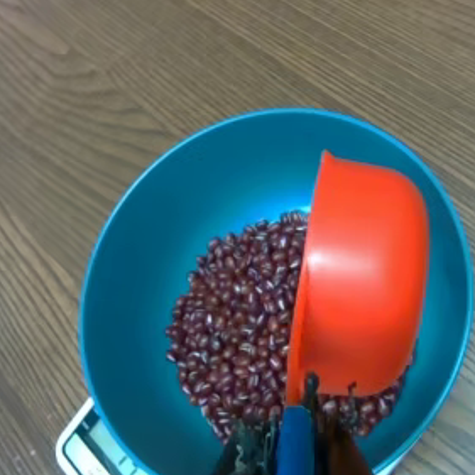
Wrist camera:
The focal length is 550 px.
Q: In the real world, how long is the orange scoop?
A: 5.6 centimetres
Q: How far off is the bowl at (230, 180) from whoever took this picture?
A: 28.0 centimetres
